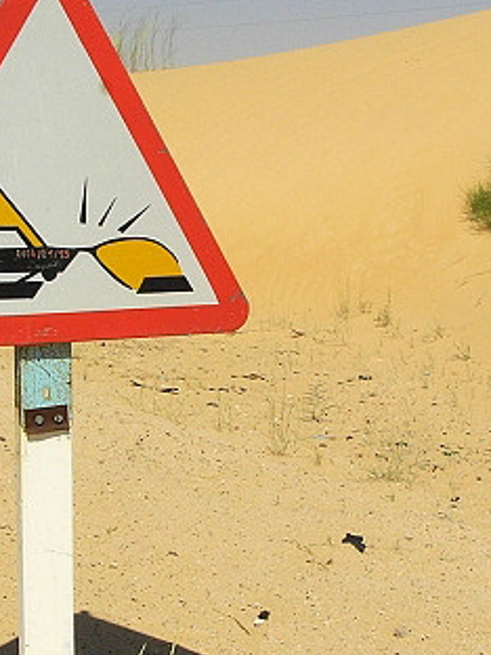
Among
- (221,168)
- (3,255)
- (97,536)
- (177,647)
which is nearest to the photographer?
(3,255)

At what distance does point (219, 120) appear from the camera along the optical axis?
18.6 m

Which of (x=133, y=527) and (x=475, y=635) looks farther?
(x=133, y=527)

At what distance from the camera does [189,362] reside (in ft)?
29.7

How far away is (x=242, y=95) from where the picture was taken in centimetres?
1963

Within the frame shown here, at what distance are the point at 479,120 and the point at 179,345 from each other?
23.7ft

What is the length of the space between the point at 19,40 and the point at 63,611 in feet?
3.83

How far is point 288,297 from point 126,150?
33.7 feet

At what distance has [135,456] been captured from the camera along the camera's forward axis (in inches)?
198

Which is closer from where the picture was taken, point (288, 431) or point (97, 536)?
point (97, 536)

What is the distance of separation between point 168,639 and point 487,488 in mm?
2970

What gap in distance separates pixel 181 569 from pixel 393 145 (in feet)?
39.7

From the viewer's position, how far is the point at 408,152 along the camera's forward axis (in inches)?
598

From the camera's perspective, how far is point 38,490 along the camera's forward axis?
2463 mm

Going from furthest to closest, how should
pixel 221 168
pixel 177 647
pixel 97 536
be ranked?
1. pixel 221 168
2. pixel 97 536
3. pixel 177 647

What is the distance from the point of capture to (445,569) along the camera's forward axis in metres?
4.20

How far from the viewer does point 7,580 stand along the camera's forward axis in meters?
3.86

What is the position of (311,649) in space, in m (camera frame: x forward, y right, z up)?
(3.54, 0.19, -0.94)

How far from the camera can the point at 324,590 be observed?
3936 mm

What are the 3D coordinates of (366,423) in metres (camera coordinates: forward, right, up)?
(7.52, 0.75, -0.59)

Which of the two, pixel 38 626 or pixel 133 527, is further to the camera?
pixel 133 527

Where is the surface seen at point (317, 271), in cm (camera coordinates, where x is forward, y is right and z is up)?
(1323, 79, 61)

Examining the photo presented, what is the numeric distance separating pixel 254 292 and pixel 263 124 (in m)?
5.73
